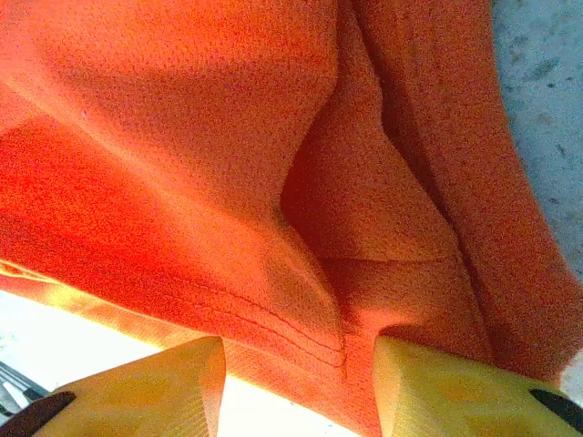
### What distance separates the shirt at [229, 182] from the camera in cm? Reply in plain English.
It's roughly 7.4 cm from the lens.

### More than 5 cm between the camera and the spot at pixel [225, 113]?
Yes

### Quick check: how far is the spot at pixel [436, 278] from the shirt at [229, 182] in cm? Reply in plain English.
I'd say 4.7 cm.

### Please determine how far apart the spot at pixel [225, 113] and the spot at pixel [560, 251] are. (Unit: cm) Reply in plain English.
Straight line: 7.1 cm.

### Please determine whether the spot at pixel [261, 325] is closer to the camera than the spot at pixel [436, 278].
No

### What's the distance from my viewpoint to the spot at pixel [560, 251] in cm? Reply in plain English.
Its depth is about 6.9 cm.

